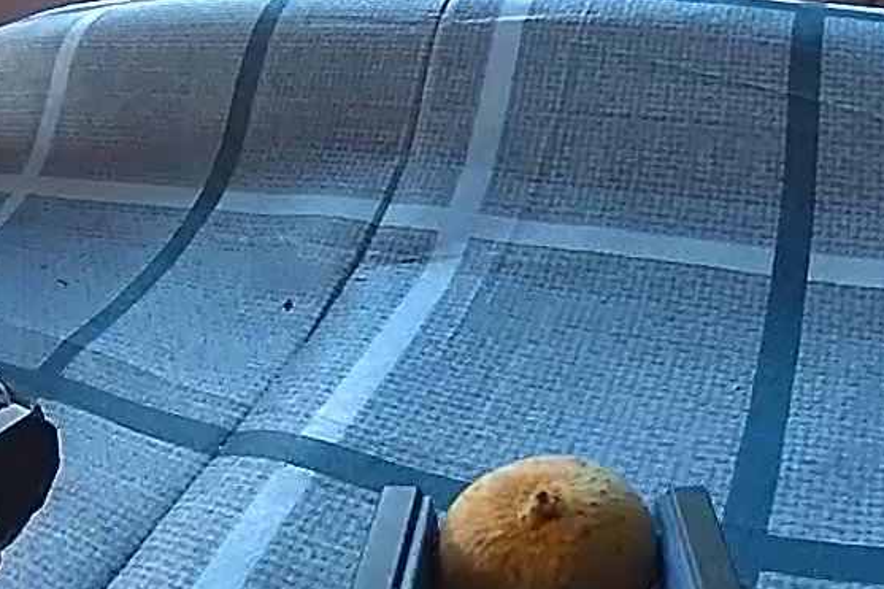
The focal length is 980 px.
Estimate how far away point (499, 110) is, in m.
0.329
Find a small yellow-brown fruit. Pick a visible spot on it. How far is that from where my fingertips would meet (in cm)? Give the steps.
Where the fingertips would meet: pixel (542, 532), depth ≈ 12.9 cm
Small yellow-brown fruit: pixel (545, 558), depth ≈ 10.6 cm
Ahead = object depth - fingertip depth = 10.6 - 12.9 = -2.3 cm
Right of the fingertips ≈ 0.0 cm
Down from the fingertips ≈ -0.4 cm
Total distance = √(ahead² + right² + down²) = √((-2.3)² + 0.0² + (-0.4)²) = 2.3 cm
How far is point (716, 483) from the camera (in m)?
0.218
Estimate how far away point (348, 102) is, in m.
0.348
